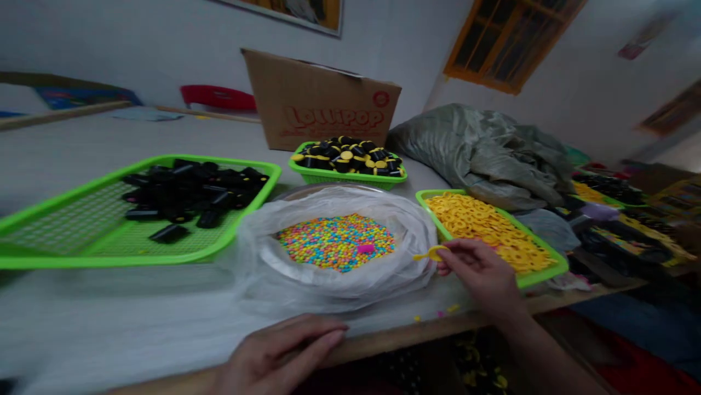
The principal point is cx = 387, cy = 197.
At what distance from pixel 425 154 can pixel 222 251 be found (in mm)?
817

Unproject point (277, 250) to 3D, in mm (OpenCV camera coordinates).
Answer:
(-174, 112, 279)

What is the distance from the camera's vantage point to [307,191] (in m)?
0.41

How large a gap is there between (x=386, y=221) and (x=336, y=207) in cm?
11.9

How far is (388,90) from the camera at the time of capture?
2.006 ft

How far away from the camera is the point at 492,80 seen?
4.840 feet

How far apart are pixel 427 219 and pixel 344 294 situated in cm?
21.8

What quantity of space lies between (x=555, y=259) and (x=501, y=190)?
0.25 m

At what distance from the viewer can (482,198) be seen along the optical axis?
0.54 meters

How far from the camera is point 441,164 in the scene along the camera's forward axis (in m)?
0.73

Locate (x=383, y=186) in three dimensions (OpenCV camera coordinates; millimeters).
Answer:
(-12, -48, 575)

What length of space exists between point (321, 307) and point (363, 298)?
0.199ft

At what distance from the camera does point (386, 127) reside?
725mm

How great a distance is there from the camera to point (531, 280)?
0.37m

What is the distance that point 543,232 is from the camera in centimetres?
45.2

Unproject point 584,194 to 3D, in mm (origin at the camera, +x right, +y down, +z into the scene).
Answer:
(941, -17, 840)

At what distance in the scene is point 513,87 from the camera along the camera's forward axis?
1.56 metres

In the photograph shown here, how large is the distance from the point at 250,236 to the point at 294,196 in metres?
0.14
